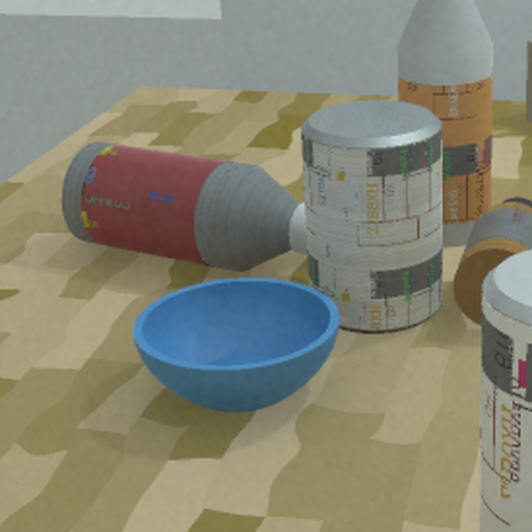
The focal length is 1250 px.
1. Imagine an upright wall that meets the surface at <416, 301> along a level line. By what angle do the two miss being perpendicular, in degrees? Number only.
90
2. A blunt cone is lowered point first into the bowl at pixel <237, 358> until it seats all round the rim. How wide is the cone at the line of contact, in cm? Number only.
9.2
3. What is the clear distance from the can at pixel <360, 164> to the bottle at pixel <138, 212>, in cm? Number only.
0.6
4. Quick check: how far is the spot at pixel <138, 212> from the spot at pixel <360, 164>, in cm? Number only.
17.2
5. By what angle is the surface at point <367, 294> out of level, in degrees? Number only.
90
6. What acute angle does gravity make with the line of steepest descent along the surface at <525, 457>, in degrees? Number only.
0
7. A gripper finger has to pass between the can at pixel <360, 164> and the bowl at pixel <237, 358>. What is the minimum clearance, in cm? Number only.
2.2
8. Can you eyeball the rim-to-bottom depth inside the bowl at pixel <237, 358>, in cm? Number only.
3.3
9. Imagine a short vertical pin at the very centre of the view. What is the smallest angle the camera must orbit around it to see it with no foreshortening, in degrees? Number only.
24
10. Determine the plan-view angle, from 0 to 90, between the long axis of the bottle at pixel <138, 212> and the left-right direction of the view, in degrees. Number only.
32
